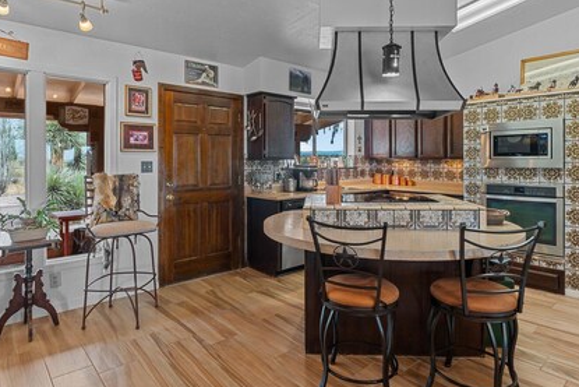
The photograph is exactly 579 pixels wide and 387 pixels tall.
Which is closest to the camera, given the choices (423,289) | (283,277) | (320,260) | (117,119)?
(320,260)

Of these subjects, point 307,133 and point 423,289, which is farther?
point 307,133

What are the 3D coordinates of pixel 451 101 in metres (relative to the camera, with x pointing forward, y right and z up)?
(2.40, 1.15, 0.66)

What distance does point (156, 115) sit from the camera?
3579mm

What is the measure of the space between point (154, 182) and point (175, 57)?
1334 millimetres

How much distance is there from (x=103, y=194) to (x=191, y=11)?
1.75m

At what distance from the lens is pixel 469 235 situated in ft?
6.75

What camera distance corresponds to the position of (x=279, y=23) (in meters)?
3.12

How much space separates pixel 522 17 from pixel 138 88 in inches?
160

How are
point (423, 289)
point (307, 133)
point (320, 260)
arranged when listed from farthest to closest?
point (307, 133) → point (423, 289) → point (320, 260)

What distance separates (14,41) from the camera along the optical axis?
276 cm

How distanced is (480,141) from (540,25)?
1.43 meters

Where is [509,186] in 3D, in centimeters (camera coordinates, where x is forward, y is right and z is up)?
(366, 235, 9)

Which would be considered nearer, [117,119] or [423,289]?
[423,289]

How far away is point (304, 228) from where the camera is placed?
226 cm

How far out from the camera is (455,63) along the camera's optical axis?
14.9 ft

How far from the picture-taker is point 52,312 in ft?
9.49

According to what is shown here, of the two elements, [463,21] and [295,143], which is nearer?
[463,21]

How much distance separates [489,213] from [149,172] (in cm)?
307

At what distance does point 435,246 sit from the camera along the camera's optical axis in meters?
1.87

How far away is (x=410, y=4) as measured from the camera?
7.83ft

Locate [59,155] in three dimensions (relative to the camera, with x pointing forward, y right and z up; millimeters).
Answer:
(3201, -2085, 362)

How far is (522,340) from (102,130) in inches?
156
